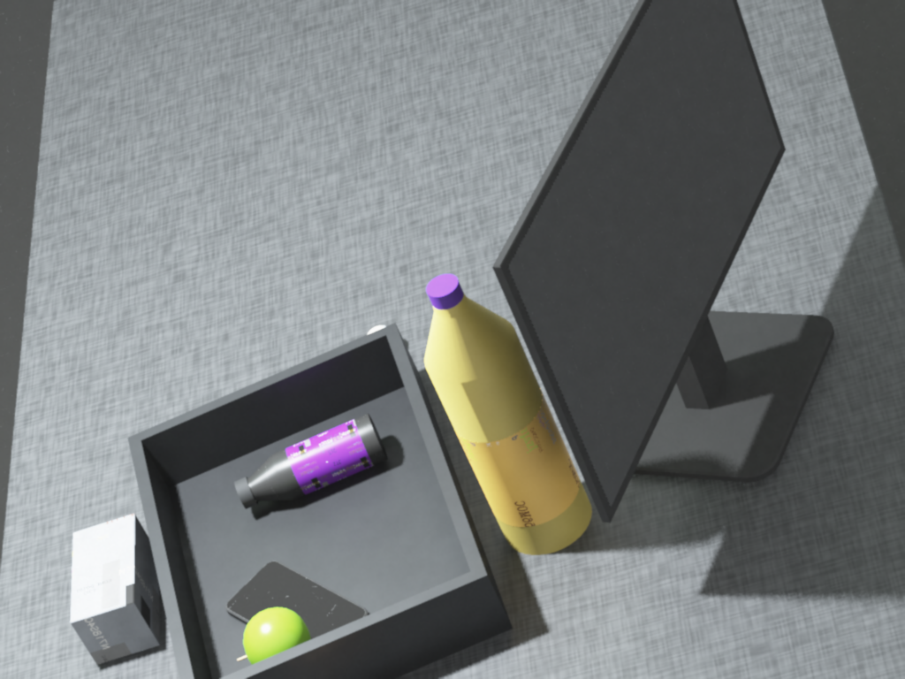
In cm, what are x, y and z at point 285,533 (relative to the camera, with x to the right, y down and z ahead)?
(-16.7, 19.4, 270.3)

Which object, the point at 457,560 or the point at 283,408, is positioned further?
the point at 283,408

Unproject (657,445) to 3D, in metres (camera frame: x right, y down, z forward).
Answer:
(0.198, 0.102, 2.607)

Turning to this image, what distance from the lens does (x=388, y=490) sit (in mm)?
2699

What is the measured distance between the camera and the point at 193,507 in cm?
277.9

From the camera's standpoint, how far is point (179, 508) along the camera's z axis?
9.138 ft

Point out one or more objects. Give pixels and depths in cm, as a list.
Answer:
- bottle (504, 423): 245.4 cm
- monitor (660, 263): 248.9 cm

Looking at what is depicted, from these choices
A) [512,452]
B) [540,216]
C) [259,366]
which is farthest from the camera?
[259,366]

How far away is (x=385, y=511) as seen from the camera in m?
2.678

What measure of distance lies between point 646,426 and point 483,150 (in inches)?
26.67

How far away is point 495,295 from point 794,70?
0.431 meters

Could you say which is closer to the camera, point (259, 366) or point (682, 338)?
point (682, 338)

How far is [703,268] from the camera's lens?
8.435 ft

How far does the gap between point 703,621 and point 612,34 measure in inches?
37.16

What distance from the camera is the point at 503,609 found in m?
2.490

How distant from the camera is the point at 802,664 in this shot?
235.9 centimetres

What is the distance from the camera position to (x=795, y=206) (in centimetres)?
281.6

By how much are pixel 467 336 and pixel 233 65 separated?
1066mm
